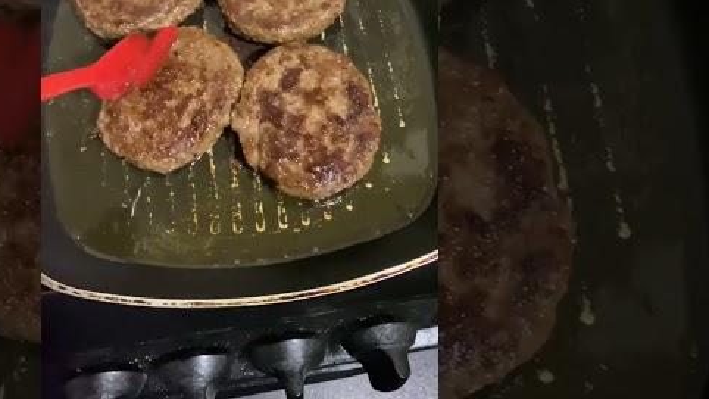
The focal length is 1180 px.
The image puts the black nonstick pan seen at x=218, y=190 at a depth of 83.4 centimeters.
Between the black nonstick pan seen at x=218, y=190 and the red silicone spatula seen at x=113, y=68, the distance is 12.3 centimeters.
